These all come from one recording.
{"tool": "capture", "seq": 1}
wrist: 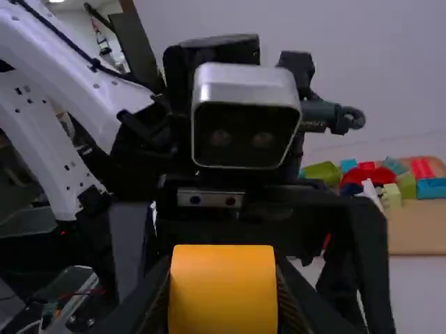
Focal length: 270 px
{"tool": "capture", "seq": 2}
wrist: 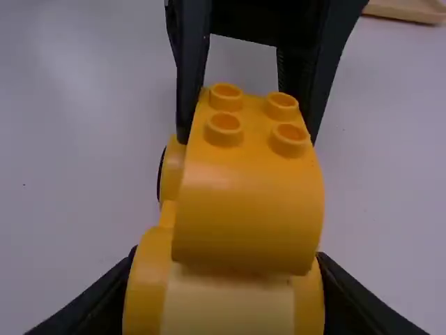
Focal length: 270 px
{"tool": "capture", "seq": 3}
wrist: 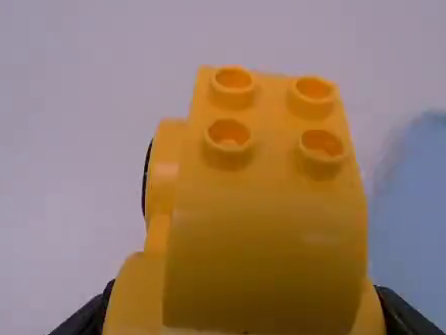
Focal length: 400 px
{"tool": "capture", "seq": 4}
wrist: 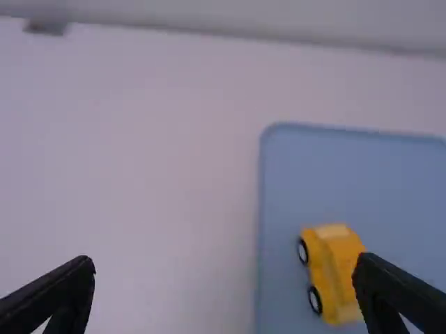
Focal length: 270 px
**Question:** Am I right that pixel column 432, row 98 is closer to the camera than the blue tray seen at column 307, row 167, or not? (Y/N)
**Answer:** N.

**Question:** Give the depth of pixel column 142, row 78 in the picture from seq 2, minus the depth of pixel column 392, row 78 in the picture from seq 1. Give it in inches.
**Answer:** -16.9 inches.

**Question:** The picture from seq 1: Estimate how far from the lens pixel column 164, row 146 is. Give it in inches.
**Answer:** 9.1 inches.

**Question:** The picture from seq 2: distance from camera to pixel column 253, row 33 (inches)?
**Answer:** 5.2 inches.

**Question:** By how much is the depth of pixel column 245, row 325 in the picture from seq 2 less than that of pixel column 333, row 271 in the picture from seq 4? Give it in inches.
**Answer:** 7.4 inches.

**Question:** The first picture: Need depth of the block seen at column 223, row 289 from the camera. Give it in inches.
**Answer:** 3.1 inches.

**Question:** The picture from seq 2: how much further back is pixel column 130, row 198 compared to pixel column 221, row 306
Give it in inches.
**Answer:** 2.5 inches.

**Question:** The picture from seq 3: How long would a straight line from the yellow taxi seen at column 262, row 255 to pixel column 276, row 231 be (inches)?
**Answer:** 0.2 inches.

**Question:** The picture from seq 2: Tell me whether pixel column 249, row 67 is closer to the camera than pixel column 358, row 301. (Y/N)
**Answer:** N.

